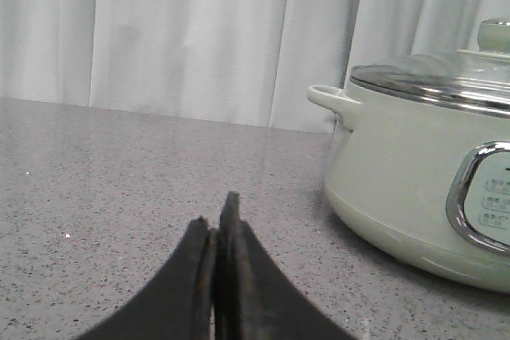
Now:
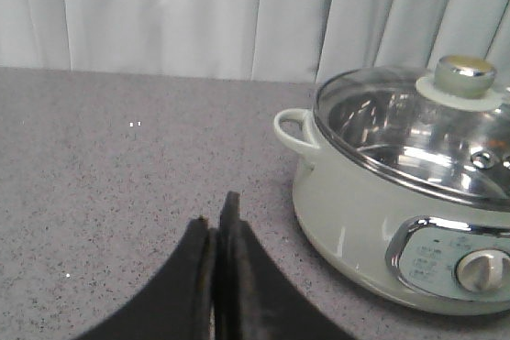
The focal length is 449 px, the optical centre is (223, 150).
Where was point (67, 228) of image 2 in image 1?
[70, 203]
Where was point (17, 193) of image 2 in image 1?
[19, 175]
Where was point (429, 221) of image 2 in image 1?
[497, 146]
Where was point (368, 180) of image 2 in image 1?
[424, 115]
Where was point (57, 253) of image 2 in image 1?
[56, 219]
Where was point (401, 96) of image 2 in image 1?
hidden
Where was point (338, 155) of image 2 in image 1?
[384, 99]
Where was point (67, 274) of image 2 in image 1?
[65, 236]
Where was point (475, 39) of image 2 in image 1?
hidden
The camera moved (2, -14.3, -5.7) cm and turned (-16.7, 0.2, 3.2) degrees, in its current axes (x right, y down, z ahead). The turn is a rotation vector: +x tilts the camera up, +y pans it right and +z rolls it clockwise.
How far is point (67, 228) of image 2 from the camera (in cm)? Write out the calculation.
Same point in image 1: (70, 203)
Lens distortion: small
Without the rotation = (70, 203) rotated by (16.7, -0.2, -3.2) degrees = (67, 80)
Shift in y = 80 - 228 = -148 px
Pixels from centre = 80 - 150 = -70 px
Depth = (focal length × move down - pixels from centre × move ahead) / shift = (449 × (-14.3) - (-70) × (-5.7)) / (-148) = (-6420.7 - 399) / (-148) = -6819.7 / (-148) = 46.1 cm
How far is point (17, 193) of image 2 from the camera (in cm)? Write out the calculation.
Same point in image 1: (19, 175)
Lens distortion: small
Without the rotation = (19, 175) rotated by (16.7, -0.2, -3.2) degrees = (10, 54)
Shift in y = 54 - 193 = -139 px
Pixels from centre = 54 - 150 = -96 px
Depth = (focal length × move down - pixels from centre × move ahead) / shift = (449 × (-14.3) - (-96) × (-5.7)) / (-139) = (-6420.7 - 547.2) / (-139) = -6967.9 / (-139) = 50.1 cm
